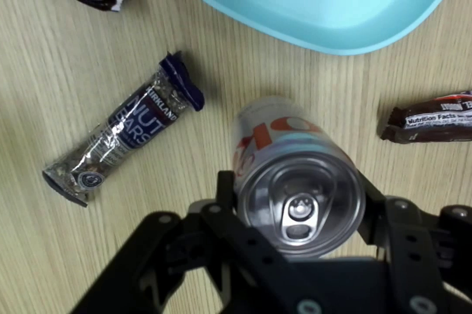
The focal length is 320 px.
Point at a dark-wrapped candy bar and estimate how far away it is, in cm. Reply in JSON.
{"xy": [454, 117], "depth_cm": 23.0}
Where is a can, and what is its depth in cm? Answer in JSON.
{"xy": [283, 139], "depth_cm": 14.3}
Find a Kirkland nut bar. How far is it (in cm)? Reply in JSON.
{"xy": [121, 130], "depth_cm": 24.1}
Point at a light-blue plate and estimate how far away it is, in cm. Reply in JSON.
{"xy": [340, 47], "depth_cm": 21.2}
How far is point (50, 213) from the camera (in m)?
0.290
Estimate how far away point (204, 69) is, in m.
0.240
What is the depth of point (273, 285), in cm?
7.7
